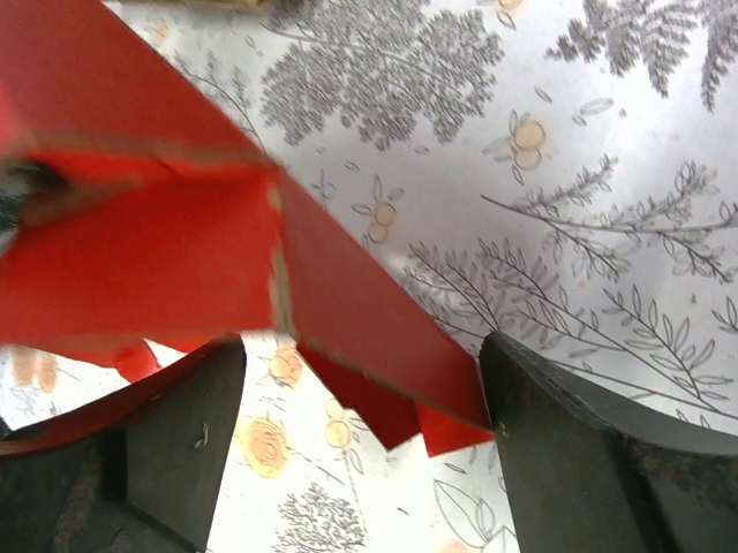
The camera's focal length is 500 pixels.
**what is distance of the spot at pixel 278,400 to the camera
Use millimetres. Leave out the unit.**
223

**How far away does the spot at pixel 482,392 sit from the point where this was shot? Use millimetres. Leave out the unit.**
151

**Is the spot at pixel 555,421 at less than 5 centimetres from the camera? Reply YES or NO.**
NO

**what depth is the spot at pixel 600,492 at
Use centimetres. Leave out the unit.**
7.5

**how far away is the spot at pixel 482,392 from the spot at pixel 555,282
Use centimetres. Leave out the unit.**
4.3

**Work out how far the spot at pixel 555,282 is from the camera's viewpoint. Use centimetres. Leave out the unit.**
16.1

